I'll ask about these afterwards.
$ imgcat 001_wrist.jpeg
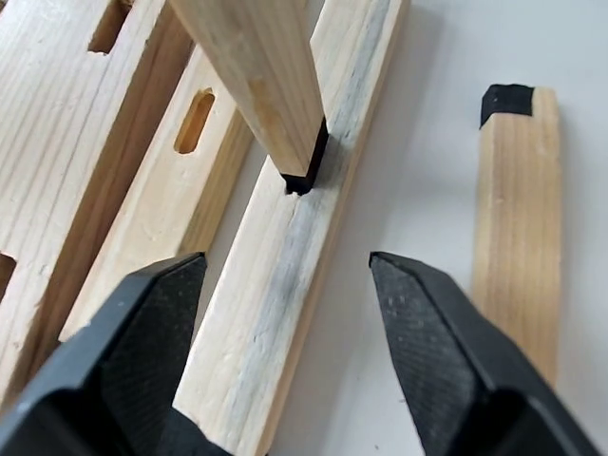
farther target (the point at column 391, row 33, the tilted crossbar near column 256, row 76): point at column 391, row 33
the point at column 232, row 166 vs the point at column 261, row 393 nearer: point at column 261, row 393
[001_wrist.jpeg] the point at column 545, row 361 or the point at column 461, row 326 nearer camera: point at column 461, row 326
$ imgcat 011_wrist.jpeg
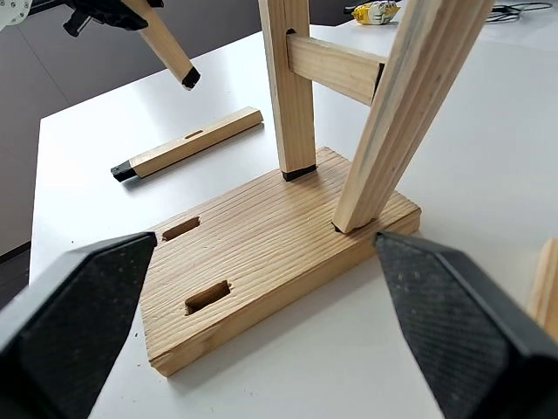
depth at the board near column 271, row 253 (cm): 21
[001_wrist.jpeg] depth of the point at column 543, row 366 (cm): 9
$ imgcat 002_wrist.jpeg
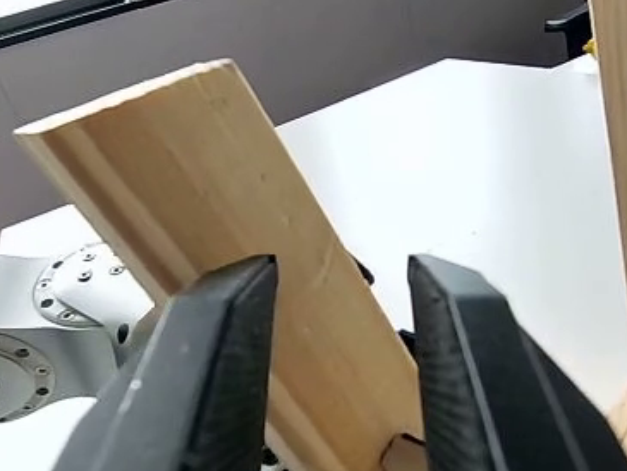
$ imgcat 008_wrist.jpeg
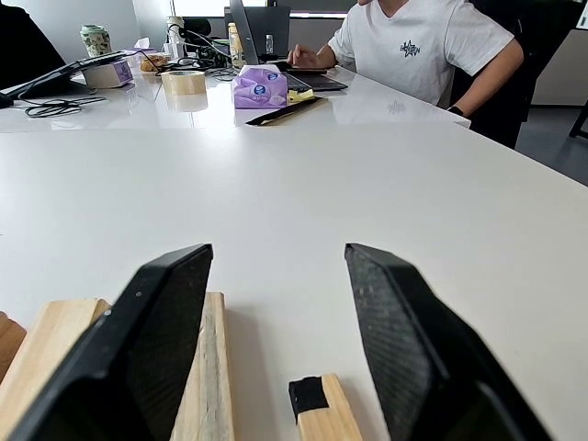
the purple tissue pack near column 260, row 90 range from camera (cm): 58
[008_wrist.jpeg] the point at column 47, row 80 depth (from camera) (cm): 66
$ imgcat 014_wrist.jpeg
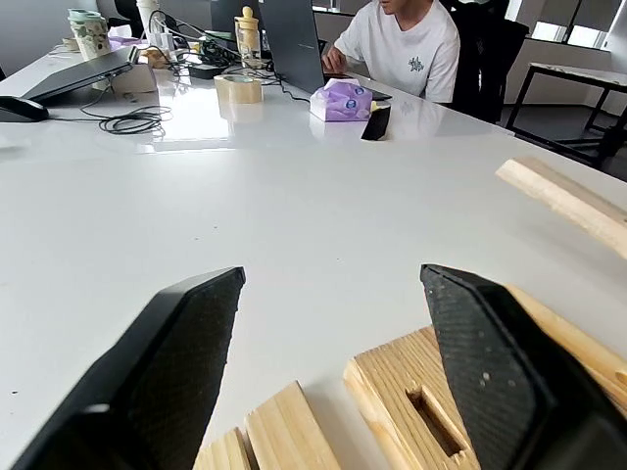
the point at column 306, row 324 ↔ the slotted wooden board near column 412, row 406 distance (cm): 10
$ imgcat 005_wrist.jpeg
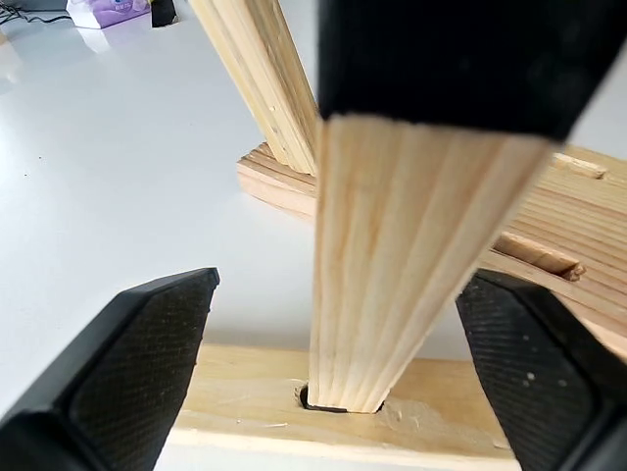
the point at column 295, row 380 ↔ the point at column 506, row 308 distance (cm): 7
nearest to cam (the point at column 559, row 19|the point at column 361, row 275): point at column 559, row 19
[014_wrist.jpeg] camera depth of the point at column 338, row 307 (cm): 25
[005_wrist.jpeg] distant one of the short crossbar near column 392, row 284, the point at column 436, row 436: point at column 436, row 436
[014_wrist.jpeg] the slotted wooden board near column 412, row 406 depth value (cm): 17
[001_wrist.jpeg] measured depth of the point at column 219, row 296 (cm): 11
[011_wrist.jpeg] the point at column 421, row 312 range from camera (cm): 7
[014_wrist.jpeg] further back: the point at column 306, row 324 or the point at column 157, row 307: point at column 306, row 324
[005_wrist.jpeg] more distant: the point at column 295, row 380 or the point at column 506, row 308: point at column 295, row 380
